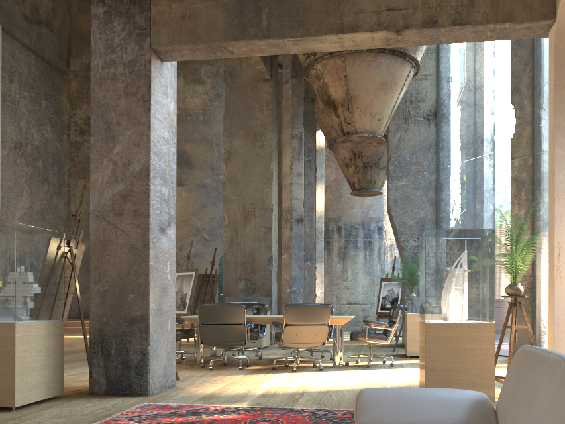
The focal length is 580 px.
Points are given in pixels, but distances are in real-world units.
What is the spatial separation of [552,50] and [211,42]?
306 cm

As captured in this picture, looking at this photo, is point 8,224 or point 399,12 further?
point 8,224

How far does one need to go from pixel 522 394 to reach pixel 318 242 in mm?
14221

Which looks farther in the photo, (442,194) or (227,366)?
(442,194)

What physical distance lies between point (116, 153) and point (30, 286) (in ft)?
75.4

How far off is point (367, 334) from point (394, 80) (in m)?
4.30

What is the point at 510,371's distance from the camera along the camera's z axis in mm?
2268

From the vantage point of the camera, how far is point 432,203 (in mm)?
11553

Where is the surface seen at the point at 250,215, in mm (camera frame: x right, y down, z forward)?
(-682, 89, 12653)

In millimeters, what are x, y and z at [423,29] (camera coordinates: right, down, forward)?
(1252, -1595, 5451)

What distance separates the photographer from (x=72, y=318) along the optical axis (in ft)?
66.1

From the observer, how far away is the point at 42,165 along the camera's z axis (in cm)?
1925

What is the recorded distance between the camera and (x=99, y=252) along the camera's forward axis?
5.65 metres

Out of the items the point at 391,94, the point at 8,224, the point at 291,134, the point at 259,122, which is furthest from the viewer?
the point at 8,224

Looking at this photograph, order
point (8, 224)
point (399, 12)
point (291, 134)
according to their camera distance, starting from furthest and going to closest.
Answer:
point (8, 224) → point (291, 134) → point (399, 12)

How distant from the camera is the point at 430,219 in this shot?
37.8 ft

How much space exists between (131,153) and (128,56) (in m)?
0.93

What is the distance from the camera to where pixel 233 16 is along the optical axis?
18.9ft

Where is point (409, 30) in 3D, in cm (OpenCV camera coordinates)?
(113, -159, 547)

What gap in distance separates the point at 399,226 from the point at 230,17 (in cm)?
678

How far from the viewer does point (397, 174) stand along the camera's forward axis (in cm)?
1176

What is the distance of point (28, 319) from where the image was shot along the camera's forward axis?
83.1 ft

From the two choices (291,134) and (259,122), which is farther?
(259,122)
